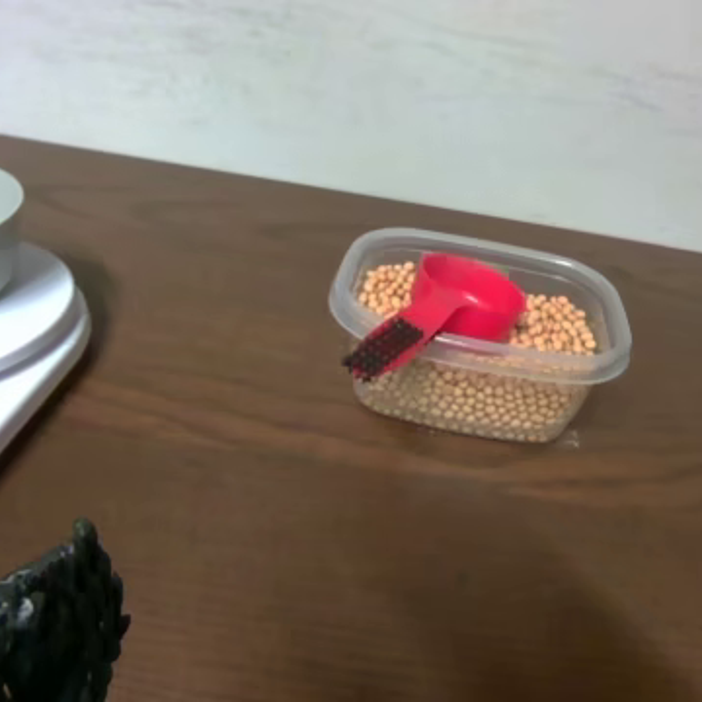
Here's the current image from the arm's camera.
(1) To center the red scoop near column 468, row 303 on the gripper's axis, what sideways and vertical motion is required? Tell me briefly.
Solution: Go 0.029 m to the right and 0.044 m down.
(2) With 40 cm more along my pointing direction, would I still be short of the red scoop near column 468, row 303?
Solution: Nope.
